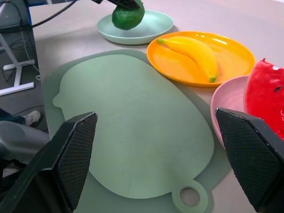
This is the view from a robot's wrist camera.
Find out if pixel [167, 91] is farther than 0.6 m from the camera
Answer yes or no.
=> no
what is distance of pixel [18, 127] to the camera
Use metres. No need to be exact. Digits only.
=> 0.43
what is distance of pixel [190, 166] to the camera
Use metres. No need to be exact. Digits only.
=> 0.19
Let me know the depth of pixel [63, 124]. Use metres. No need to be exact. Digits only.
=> 0.08
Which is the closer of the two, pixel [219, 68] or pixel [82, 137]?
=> pixel [82, 137]
